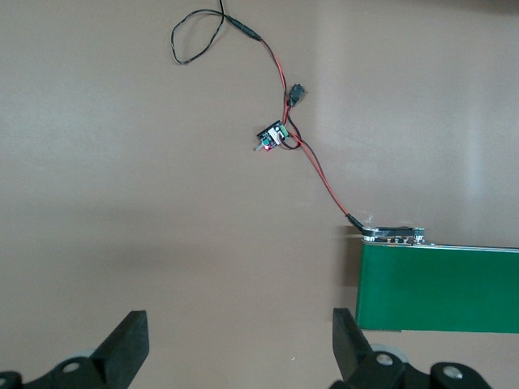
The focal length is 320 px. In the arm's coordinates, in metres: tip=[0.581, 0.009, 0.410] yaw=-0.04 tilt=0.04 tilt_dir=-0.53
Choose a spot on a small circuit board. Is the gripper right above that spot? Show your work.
Small circuit board: pixel (271, 137)
Going straight down, the gripper lands at: (247, 207)
Gap right in the picture ≈ 0.044 m
Gap up in the picture ≈ 0.126 m
Picture right, in the arm's axes = (cos(yaw), sin(yaw)) = (cos(-0.04), sin(-0.04)) = (0.999, -0.040)
Picture up, in the arm's axes = (-sin(yaw), cos(yaw)) = (0.040, 0.999)
Move = gap right * picture right + gap up * picture up = 0.044 * (0.999, -0.040) + 0.126 * (0.040, 0.999) = (0.049, 0.124) m
Target = tip + move = (0.581, 0.009) + (0.049, 0.124) = (0.630, 0.133) m
Length of the move = sqrt(0.049^2 + 0.124^2) = 0.133 m
Lined up (within 0.02 m)? 0.133 >= 0.02, so no
